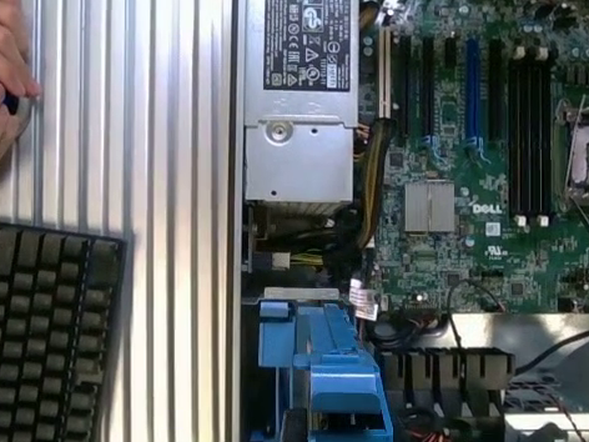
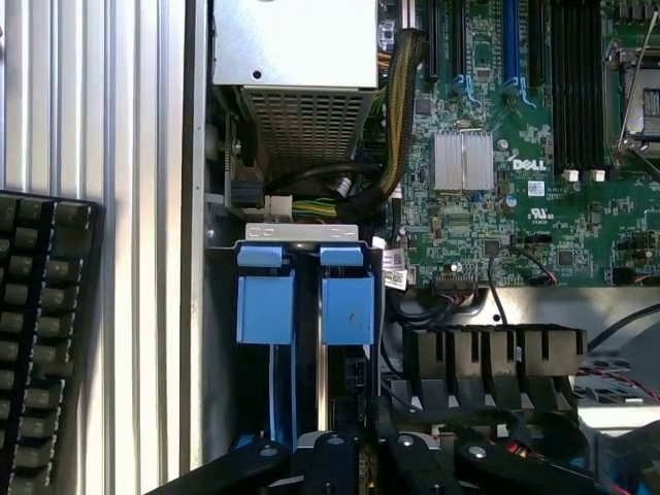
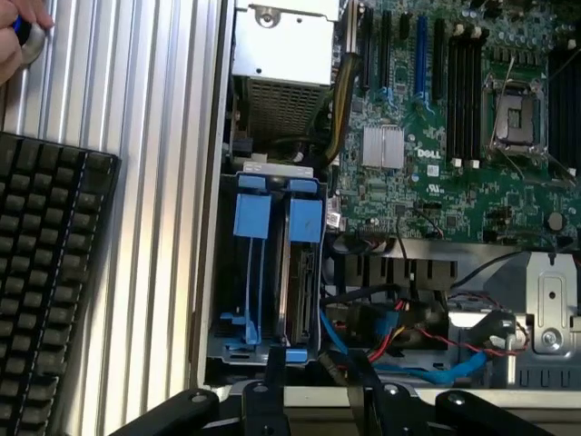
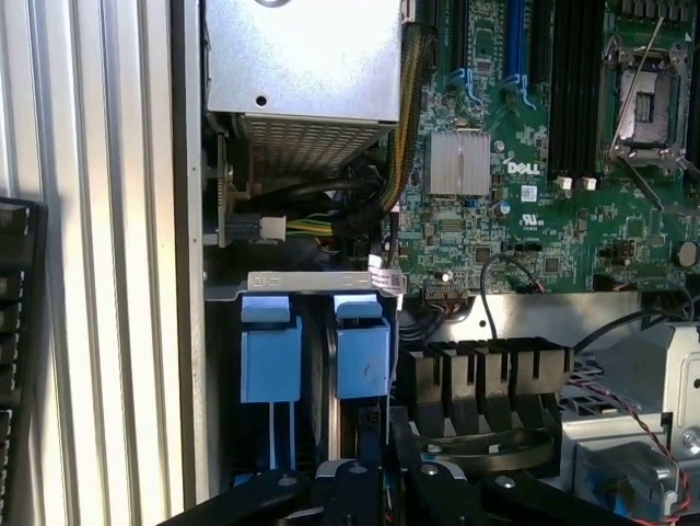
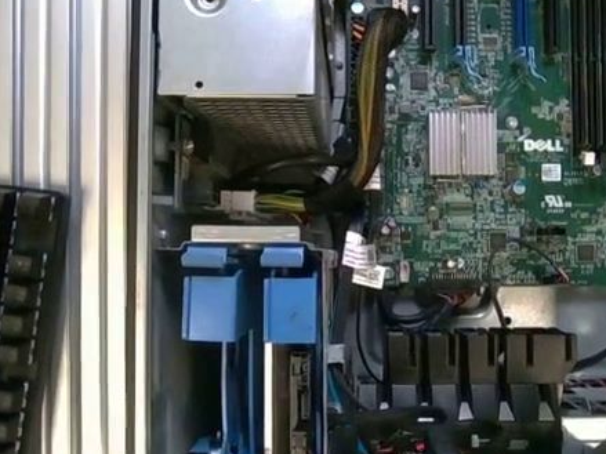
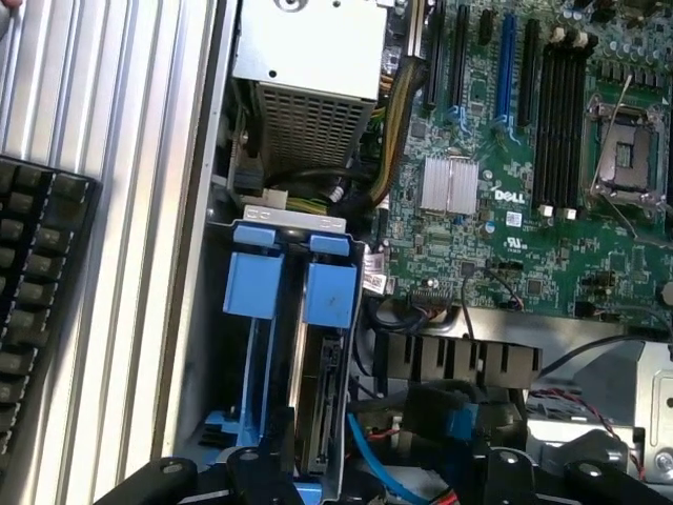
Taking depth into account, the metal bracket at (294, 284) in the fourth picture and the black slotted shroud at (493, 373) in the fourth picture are 142 mm apart.
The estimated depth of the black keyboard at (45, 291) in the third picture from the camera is 319 mm.
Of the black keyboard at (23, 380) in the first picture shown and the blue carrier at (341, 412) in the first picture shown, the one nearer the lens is the blue carrier.
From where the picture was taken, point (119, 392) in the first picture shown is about 436 mm away.
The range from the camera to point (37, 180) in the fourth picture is 269 mm.
